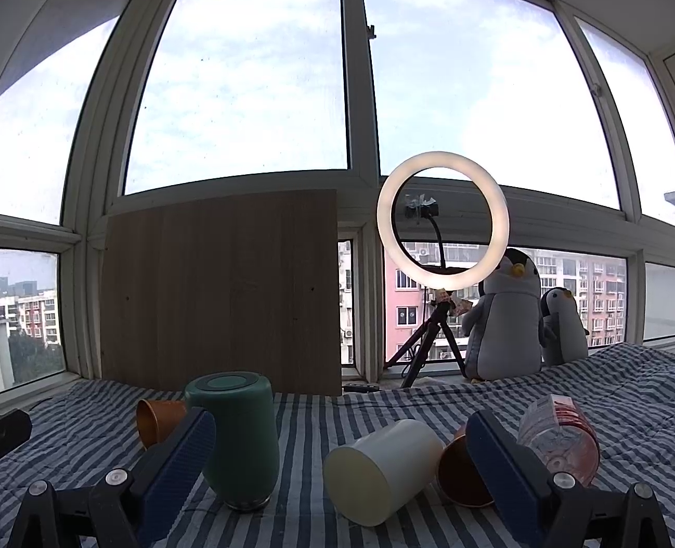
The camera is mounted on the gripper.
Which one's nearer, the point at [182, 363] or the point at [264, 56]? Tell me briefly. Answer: The point at [182, 363] is closer.
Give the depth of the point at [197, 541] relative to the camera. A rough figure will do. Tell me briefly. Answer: Close to 7 inches.
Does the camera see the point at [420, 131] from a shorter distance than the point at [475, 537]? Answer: no
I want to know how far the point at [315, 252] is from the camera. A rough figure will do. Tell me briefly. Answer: 24 inches.
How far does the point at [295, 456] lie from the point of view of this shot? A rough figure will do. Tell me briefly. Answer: I'd say 13 inches.
